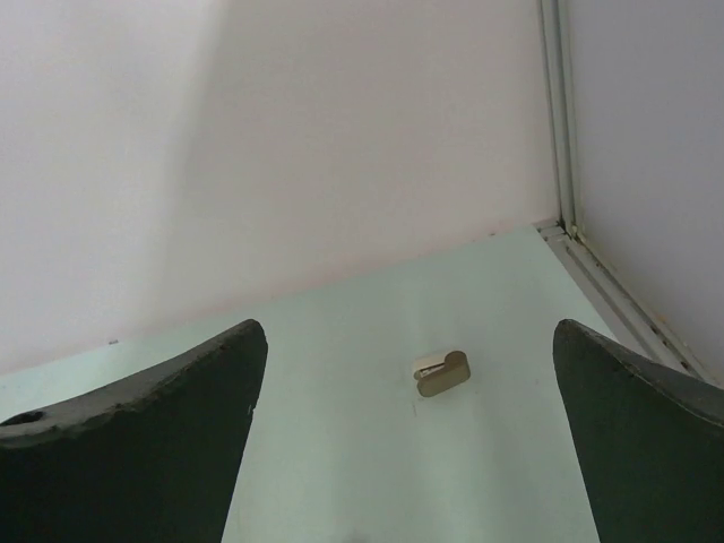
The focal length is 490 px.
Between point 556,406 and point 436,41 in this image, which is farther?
point 436,41

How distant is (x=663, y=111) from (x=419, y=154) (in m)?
0.348

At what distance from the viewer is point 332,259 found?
816 mm

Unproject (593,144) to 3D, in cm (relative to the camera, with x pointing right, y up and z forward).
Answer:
(32.0, 17.6, 64.3)

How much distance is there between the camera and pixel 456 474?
0.456 meters

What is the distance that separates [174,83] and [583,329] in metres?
0.679

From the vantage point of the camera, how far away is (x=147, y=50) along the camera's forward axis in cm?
64.8

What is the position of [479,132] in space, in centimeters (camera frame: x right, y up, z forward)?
(17.7, 20.9, 72.0)

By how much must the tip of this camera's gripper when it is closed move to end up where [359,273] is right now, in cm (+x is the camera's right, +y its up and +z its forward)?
(-1.7, 1.5, 68.4)

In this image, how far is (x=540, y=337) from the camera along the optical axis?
1.848 feet

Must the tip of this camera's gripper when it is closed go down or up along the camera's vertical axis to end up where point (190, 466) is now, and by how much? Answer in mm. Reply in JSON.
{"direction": "down", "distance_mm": 22}

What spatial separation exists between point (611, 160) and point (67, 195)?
0.762 metres

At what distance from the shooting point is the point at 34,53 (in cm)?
64.8

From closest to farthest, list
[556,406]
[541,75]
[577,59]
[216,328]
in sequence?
[556,406]
[577,59]
[541,75]
[216,328]

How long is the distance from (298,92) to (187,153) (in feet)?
0.599

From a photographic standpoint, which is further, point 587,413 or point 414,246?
point 414,246

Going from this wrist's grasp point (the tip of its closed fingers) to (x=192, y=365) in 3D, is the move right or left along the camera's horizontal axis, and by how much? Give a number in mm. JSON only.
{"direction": "left", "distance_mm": 50}

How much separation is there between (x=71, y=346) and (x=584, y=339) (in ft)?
3.139

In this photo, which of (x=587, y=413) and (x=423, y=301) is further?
(x=423, y=301)

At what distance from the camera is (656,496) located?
82 mm

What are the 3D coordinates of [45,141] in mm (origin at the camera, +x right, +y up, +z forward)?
(-430, 177, 705)

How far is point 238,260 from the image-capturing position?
0.812m

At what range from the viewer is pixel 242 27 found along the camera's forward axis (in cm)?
63.7

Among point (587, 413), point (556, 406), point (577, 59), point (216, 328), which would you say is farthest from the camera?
point (216, 328)

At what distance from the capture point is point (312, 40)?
0.648 meters

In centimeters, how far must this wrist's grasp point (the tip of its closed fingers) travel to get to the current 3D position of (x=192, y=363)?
6.4

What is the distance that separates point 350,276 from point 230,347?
0.706m
